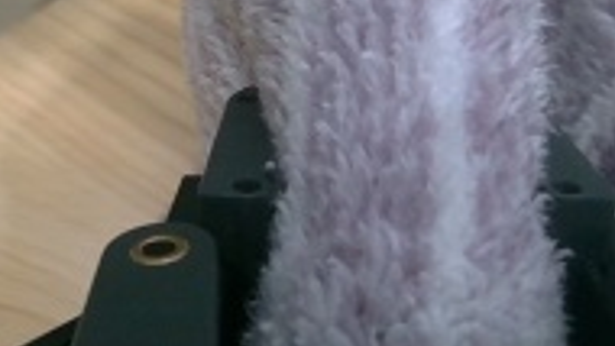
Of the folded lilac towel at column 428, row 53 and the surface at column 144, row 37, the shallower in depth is the folded lilac towel at column 428, row 53.
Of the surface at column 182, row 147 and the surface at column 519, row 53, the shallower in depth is the surface at column 519, row 53.
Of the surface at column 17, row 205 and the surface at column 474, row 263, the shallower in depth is the surface at column 474, row 263.
